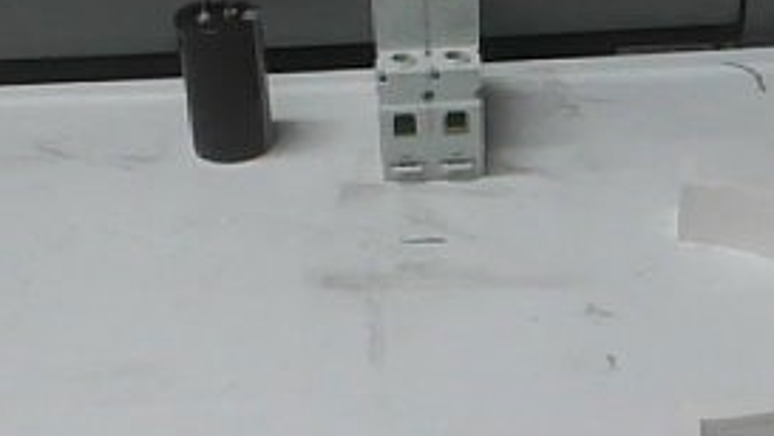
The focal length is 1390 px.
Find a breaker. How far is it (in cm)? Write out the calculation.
Pixel: (432, 100)
Endpoints: (376, 59), (481, 55)
Size in pixels = sqrt((481 - 376)^2 + (59 - 55)^2) = 105 px
Real size: about 3.5 cm
Depth = focal length * real size / size in pixels = 1390 * 3.5 / 105 = 46.3 cm
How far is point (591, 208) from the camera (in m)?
0.469
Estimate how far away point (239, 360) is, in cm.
40.9
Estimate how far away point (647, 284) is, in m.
0.430
